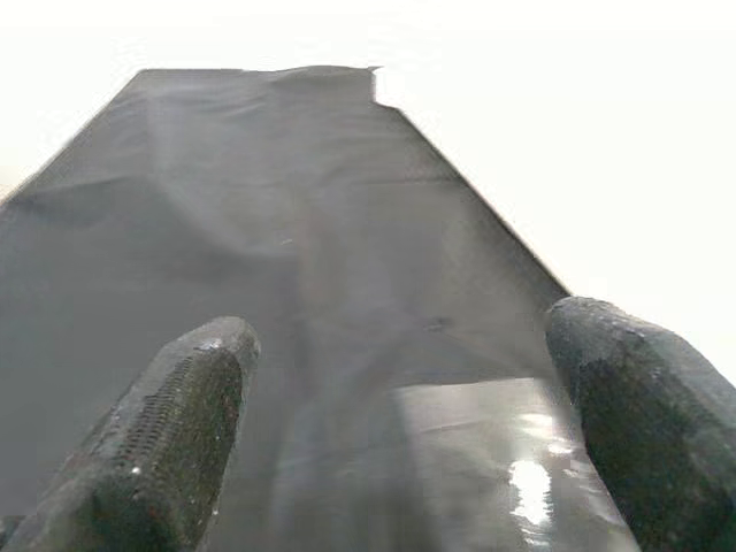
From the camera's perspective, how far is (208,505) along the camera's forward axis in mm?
76

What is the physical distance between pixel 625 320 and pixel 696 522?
30 millimetres

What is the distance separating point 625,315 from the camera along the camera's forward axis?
8.1cm

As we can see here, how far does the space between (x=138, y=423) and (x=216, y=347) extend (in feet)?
0.067

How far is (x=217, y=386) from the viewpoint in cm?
7.7

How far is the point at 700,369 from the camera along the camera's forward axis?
0.066 metres

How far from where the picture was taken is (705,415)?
0.060 m

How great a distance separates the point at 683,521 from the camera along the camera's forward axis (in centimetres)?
6.2

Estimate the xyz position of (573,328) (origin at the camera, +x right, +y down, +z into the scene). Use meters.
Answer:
(0.038, 0.010, 0.088)

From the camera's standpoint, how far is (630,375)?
0.234 feet

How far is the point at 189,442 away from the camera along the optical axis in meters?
0.066

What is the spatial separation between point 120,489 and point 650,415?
74mm

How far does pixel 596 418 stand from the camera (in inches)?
3.12

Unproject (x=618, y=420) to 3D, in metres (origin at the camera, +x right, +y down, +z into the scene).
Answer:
(0.039, 0.023, 0.074)

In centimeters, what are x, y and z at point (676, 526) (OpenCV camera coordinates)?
(4.1, 3.4, 6.3)

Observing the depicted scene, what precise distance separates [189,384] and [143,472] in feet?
0.042
